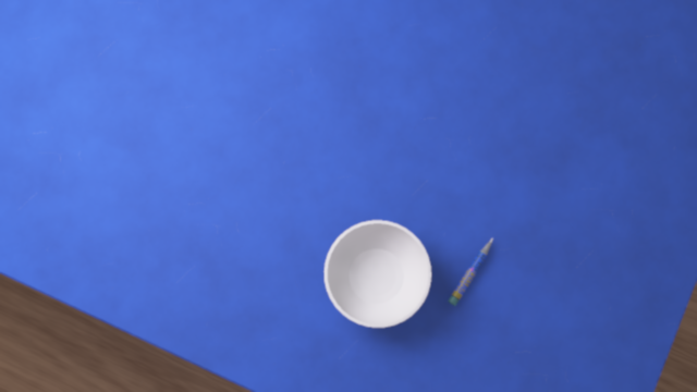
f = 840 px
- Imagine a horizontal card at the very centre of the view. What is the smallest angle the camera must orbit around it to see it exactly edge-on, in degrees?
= 81
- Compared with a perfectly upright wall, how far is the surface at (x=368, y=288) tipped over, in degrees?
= 90
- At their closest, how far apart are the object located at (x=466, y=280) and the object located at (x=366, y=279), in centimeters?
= 3.7
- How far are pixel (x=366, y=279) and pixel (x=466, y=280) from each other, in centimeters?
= 10.9
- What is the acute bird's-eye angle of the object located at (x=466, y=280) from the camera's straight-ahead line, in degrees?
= 34
